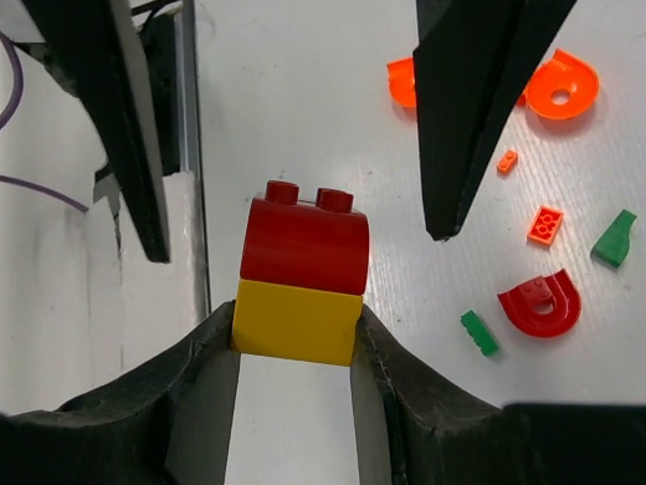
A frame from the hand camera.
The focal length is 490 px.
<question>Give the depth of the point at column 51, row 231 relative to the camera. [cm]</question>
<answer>55.5 cm</answer>
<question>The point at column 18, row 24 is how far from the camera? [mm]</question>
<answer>381 mm</answer>
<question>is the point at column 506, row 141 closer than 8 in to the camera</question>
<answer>no</answer>
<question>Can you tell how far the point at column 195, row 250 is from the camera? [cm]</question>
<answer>45.8 cm</answer>
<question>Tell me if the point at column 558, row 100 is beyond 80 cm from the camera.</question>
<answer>no</answer>
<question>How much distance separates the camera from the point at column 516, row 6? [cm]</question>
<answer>10.2 cm</answer>
